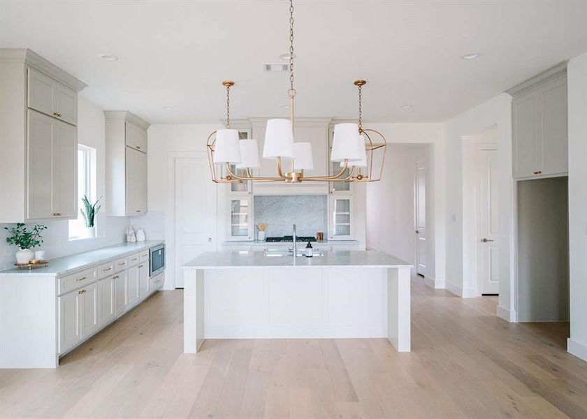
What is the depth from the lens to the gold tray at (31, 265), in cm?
354.7
